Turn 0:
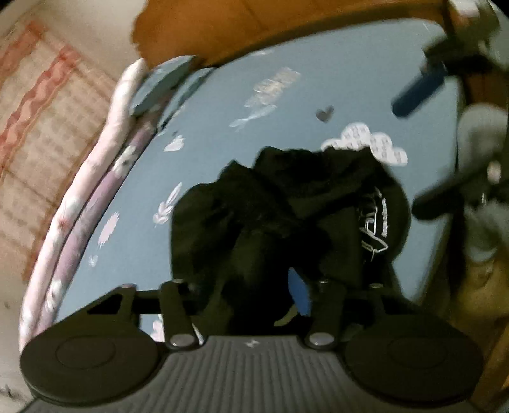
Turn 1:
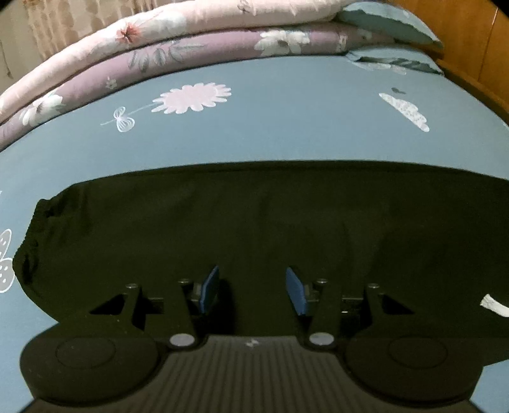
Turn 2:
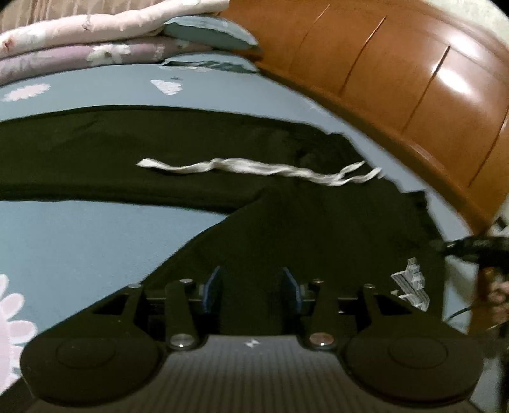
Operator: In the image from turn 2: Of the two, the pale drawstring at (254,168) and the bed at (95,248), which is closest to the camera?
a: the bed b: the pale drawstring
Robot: a: the bed
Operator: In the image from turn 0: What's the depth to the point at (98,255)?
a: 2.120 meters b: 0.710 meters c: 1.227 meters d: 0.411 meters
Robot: b: 0.710 meters
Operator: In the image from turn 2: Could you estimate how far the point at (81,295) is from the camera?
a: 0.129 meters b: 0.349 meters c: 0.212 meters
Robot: a: 0.129 meters
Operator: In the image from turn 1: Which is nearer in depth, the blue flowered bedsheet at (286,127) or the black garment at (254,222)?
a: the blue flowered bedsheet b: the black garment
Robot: b: the black garment
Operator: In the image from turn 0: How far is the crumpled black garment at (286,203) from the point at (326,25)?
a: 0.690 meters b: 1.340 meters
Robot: a: 0.690 meters
